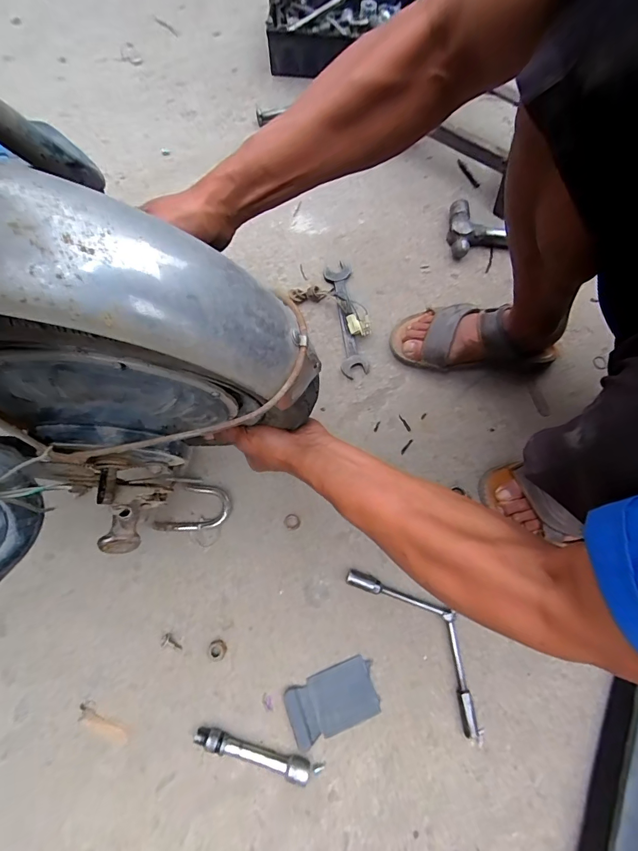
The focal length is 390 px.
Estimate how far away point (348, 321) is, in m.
0.632
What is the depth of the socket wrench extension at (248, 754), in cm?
46.1
